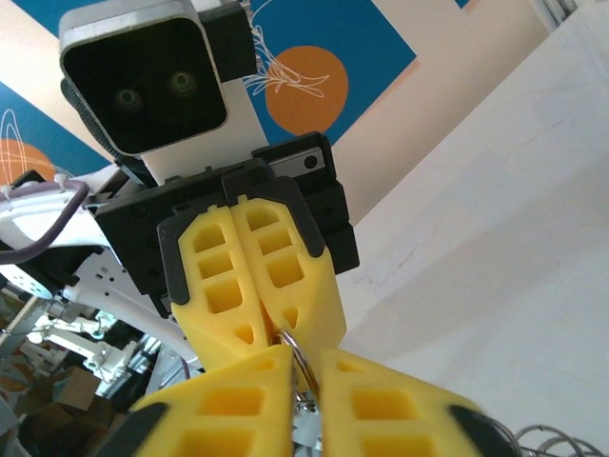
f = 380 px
Input: Give the depth of the spot at pixel (353, 135) relative to the camera.
Output: Roughly 73.9cm
Input: Which of the two, the spot at pixel (410, 70) or the spot at pixel (18, 390), is further from the camera?
Output: The spot at pixel (18, 390)
Input: What's the spatial distance between the spot at pixel (91, 154) and the spot at pixel (227, 338)?
Output: Roughly 72.3cm
